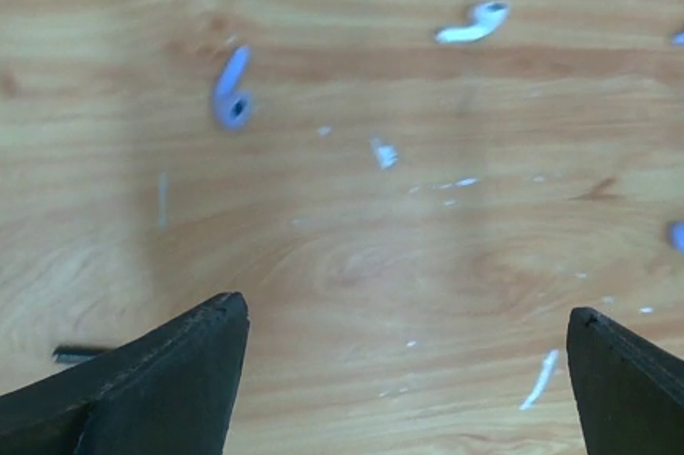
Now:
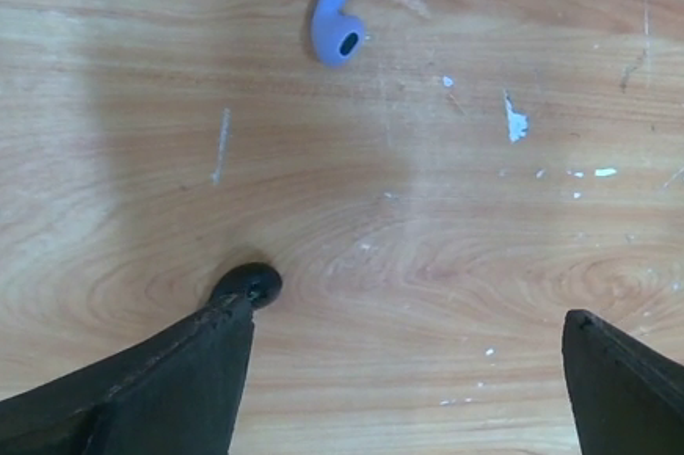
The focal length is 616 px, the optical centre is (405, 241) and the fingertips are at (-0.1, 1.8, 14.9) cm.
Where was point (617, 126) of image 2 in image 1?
[465, 145]
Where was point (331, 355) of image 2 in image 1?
[274, 360]
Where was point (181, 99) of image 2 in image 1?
[127, 170]
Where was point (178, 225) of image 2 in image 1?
[136, 265]
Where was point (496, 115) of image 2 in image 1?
[367, 150]
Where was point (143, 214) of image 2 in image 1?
[109, 259]
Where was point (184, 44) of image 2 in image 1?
[125, 131]
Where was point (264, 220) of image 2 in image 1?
[201, 253]
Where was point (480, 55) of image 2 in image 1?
[344, 109]
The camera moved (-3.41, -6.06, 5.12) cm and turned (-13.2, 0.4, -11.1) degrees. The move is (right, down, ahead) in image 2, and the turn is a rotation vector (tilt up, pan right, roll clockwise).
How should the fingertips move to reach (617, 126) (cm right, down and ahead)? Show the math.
In image 1: (465, 145)
Lens distortion: small
Corrected for the turn = (465, 145) rotated by (13.2, -0.4, 11.1) degrees = (497, 7)
Shift in x = 497 - 617 = -120 px
Pixels from centre = 497 - 405 = 92 px
Depth = (focal length * move right - pixels from centre * move ahead) / shift = (616 * (-3.41) - 92 * 5.12) / (-120) = (-2100.56 - 471.04) / (-120) = -2571.6 / (-120) = 21.4 cm
Right of the camera = (x - centre x) * depth / focal length = (617 - 405) * 21.4 / 616 = 7.4 cm
Down from the camera = (y - centre y) * depth / focal length = (126 - 241) * 21.4 / 616 = -4.0 cm
From the fingertips = (right, down, depth) - fingertips = (7.4, -4.0, 21.4) - (-0.1, 1.8, 14.9) = (7.5, -5.8, 6.5) cm
Between the fingers? no
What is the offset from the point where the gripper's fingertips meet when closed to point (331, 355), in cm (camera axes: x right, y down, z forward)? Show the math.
In image 1: (274, 360)
Lens distortion: small
Corrected for the turn = (274, 360) rotated by (13.2, -0.4, 11.1) degrees = (265, 190)
Shift in y = 190 - 355 = -165 px
Pixels from centre = 190 - 241 = -51 px
Depth = (focal length * move down - pixels from centre * move ahead) / shift = (616 * (-6.06) - (-51) * 5.12) / (-165) = (-3732.96 - (-261.12)) / (-165) = -3471.84 / (-165) = 21.0 cm
Right of the camera = (x - centre x) * depth / focal length = (331 - 405) * 21.0 / 616 = -2.5 cm
Down from the camera = (y - centre y) * depth / focal length = (355 - 241) * 21.0 / 616 = 3.9 cm
From the fingertips = (right, down, depth) - fingertips = (-2.5, 3.9, 21.0) - (-0.1, 1.8, 14.9) = (-2.4, 2.1, 6.1) cm
Between the fingers? no
